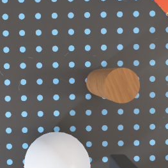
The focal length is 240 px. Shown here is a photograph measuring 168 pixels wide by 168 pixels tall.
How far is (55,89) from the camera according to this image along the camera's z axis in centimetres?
27.6

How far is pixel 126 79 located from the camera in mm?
216

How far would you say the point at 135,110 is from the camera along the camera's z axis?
11.64 inches

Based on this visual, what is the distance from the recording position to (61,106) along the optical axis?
0.911ft

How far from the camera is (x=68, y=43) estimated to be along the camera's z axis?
0.906 ft
